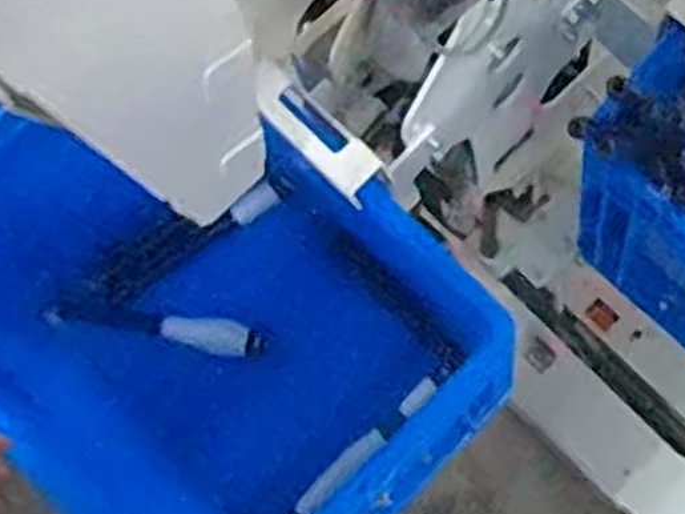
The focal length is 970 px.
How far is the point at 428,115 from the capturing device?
0.717 meters

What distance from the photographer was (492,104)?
2.662 feet

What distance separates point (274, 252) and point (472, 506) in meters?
0.595

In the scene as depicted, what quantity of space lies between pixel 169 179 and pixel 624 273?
468 millimetres

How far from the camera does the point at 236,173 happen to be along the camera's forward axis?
573 millimetres

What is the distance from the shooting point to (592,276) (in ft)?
3.867

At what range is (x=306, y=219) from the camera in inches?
36.39

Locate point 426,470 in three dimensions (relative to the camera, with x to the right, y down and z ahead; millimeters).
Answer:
(82, 192, 894)

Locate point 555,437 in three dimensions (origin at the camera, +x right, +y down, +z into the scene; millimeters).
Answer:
(274, 226, 1216)

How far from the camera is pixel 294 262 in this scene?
93.3 centimetres

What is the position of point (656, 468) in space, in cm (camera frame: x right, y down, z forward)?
(38.6, 25.6, 115.6)

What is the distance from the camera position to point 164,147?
508 mm

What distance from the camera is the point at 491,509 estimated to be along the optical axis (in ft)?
4.426

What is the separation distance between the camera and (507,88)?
2.640 ft
